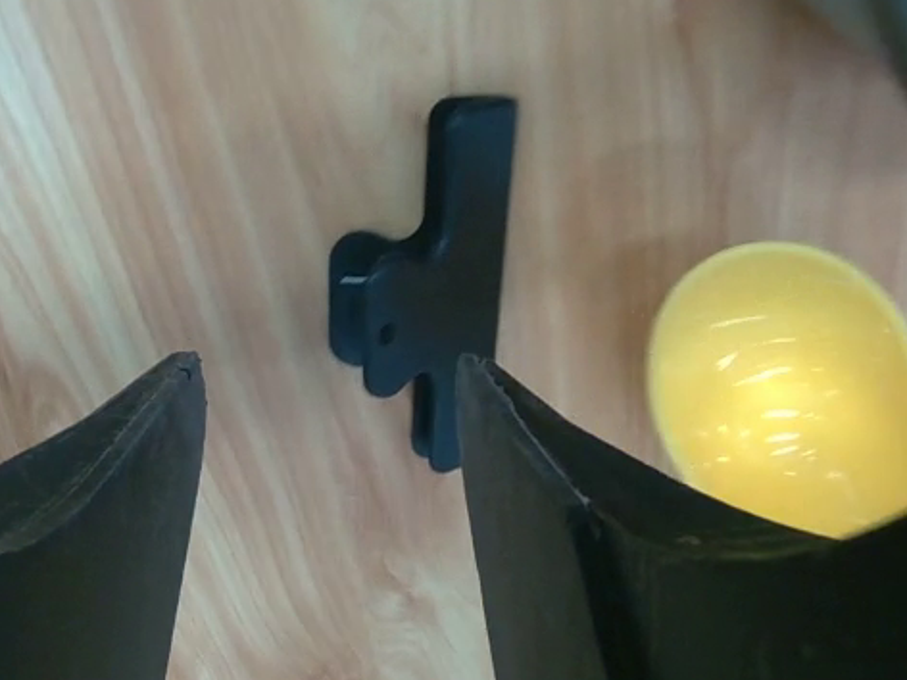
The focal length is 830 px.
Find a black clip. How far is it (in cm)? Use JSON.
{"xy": [412, 287], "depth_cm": 20.1}
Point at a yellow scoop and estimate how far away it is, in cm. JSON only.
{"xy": [786, 375], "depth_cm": 22.2}
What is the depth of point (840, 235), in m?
0.231
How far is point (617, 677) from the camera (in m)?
0.066
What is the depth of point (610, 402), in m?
0.239
